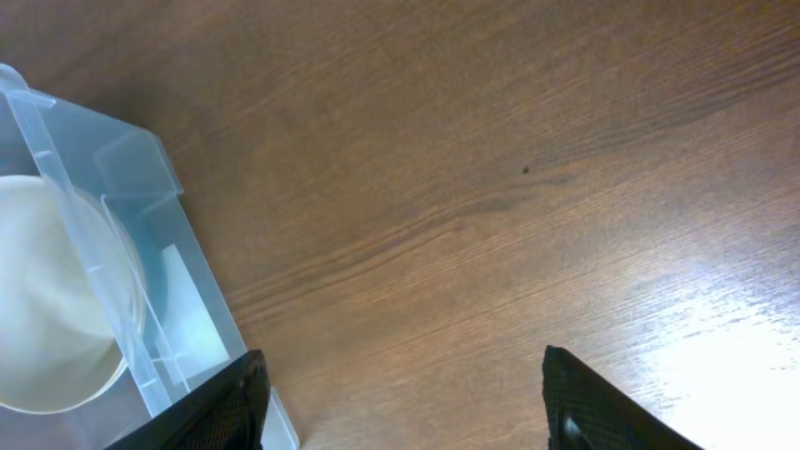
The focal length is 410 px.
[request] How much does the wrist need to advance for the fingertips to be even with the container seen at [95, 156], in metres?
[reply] 0.222
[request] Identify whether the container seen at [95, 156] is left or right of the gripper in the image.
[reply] left
